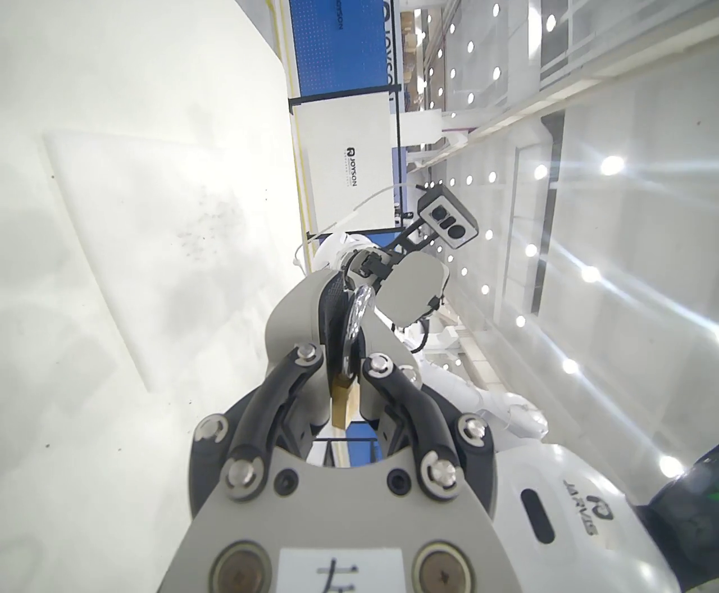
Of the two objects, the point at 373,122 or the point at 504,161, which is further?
the point at 504,161

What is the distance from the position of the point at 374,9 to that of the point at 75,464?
11.807 feet

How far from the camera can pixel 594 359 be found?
3.858 metres

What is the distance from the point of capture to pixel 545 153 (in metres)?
4.173

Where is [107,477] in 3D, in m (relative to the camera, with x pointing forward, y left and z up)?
(0.179, 0.176, -0.130)

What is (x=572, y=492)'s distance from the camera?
0.329m

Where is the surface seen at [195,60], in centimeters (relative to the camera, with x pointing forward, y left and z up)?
(27.6, 17.1, 26.0)

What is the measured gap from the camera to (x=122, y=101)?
0.633ft

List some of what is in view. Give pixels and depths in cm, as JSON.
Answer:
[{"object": "thin pale sheet", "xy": [113, 225], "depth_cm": 19.0}]

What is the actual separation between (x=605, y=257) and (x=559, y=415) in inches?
107.99

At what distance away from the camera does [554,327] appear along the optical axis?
4.481 m

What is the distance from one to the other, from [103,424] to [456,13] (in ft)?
24.757

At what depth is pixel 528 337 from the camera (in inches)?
195.91

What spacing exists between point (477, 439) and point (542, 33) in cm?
572.3

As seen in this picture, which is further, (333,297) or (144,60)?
(144,60)

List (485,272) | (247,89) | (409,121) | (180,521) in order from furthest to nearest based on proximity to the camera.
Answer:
(485,272) → (409,121) → (247,89) → (180,521)

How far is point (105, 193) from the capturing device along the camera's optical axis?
18.3cm

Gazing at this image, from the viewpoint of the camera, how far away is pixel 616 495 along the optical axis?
324 millimetres
